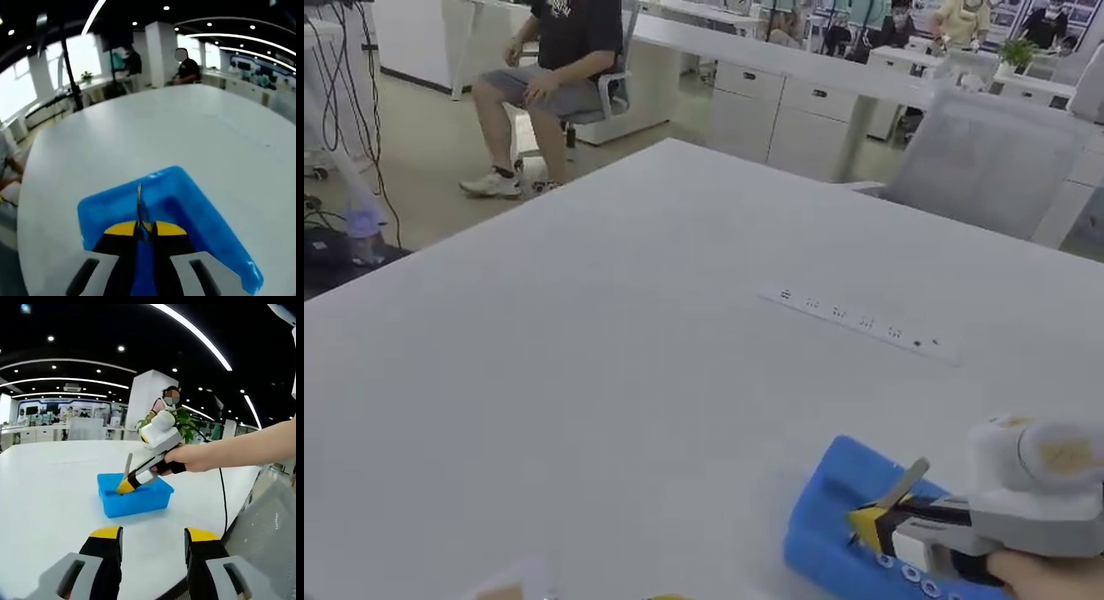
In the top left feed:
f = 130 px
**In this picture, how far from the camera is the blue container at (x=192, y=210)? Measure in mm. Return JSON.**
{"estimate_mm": 131}

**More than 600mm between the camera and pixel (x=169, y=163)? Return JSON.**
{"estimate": false}

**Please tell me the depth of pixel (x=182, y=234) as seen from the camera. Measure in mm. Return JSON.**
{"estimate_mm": 77}

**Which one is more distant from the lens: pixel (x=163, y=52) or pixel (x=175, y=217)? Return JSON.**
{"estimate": "pixel (x=163, y=52)"}

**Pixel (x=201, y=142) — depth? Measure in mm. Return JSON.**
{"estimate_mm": 278}

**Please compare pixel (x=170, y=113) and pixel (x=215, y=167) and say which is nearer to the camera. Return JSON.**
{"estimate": "pixel (x=215, y=167)"}

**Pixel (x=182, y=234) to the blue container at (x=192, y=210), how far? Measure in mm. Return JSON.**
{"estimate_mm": 60}

